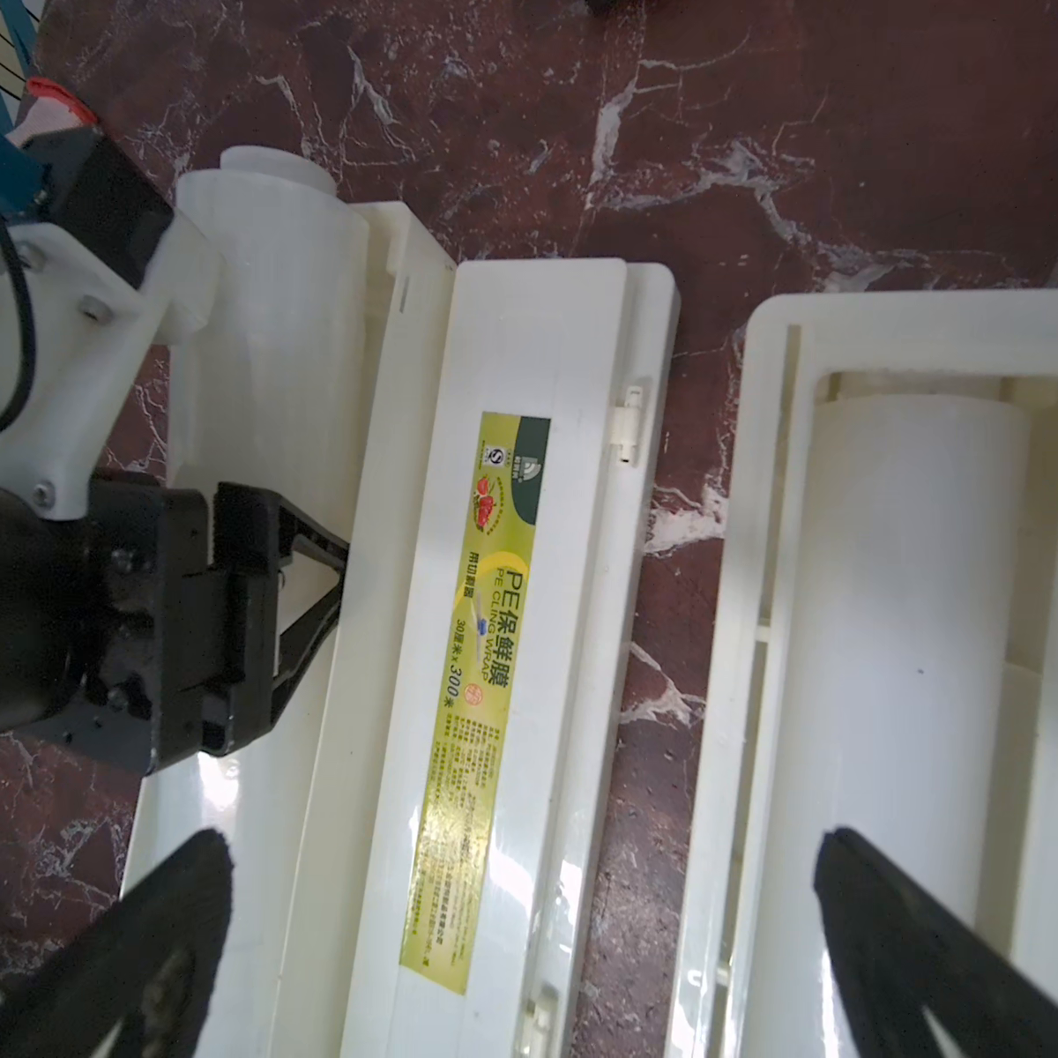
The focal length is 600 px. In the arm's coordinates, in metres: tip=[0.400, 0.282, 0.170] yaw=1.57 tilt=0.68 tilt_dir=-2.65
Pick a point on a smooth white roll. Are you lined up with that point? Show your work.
Smooth white roll: pixel (283, 274)
Spot straight below the gripper: (661, 707)
Gap right in the picture ≈ -0.113 m
Gap up in the picture ≈ 0.144 m
Picture right, in the arm's axes = (cos(yaw), sin(yaw)) = (cos(1.57), sin(1.57)) = (0.001, 1.000)
Picture up, in the arm's axes = (-sin(yaw), cos(yaw)) = (-1.000, 0.001)
Move = gap right × picture right + gap up × picture up = -0.113 × (0.001, 1.000) + 0.144 × (-1.000, 0.001) = (-0.144, -0.113) m
Goal = tip + move = (0.400, 0.282) + (-0.144, -0.113) = (0.256, 0.169) m
Distance to move = √((-0.144)² + (-0.113)²) = 0.183 m
Lined up (within 0.02 m)? 0.183 ≥ 0.02, so no
